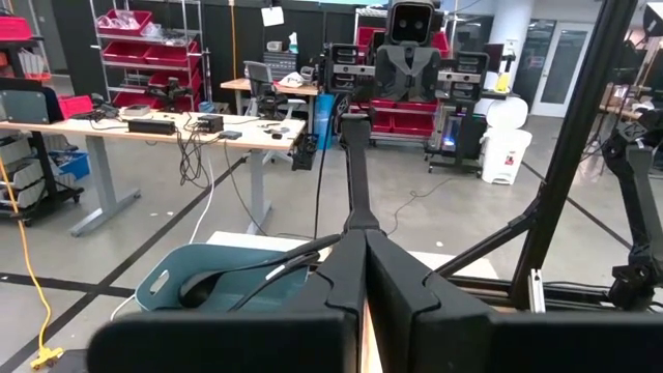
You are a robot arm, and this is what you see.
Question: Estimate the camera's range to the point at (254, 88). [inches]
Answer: 139 inches, roughly.

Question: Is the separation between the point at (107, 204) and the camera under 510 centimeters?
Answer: yes

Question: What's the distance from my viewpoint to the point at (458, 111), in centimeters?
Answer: Approximately 408 centimeters.

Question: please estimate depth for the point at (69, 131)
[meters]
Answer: Roughly 2.04 meters from the viewpoint.

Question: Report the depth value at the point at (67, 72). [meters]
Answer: Estimated at 4.79 meters.

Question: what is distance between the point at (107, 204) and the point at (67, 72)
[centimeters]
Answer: approx 348 centimeters

